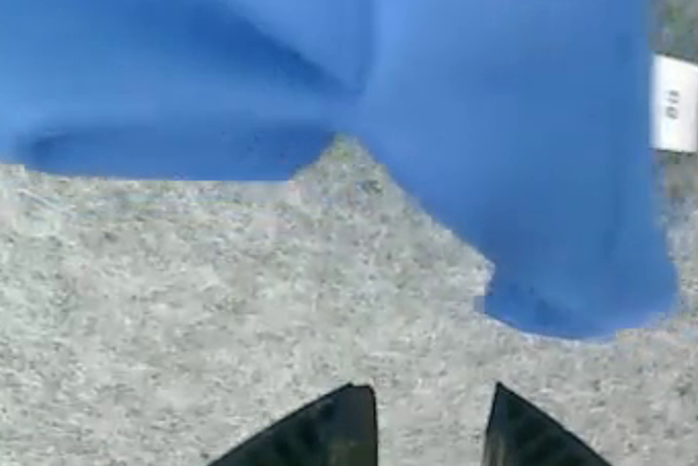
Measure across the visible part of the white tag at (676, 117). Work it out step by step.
Actual span ≈ 1.7 cm
Edge pixels: (675, 150), (680, 60)
Span in pixels = √((680 − 675)² + (150 − 60)²) = 90 px
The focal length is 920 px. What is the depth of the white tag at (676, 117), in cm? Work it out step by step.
Distance from the camera = focal length × actual span / span in pixels = 920 × 1.7 / 90 = 17.4 cm
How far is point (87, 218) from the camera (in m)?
0.20
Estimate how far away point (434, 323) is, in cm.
20.6
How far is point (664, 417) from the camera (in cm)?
21.7
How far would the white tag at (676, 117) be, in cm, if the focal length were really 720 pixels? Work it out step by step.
Distance from the camera = focal length × actual span / span in pixels = 720 × 1.7 / 90 = 13.6 cm
